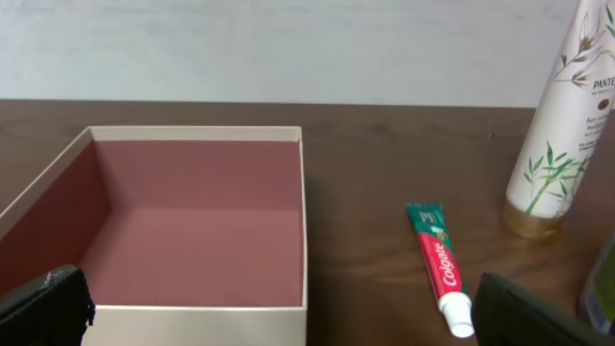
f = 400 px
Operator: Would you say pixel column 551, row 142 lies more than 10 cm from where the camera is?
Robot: yes
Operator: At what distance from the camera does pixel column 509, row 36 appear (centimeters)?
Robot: 54.8 cm
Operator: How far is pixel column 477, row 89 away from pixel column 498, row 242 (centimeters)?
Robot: 29.8 cm
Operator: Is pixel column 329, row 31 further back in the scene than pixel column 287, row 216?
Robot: yes
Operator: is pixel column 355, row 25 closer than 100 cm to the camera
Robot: yes
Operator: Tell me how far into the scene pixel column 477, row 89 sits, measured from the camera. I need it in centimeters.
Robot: 59.4 cm
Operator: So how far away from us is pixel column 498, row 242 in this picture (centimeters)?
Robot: 37.0 cm
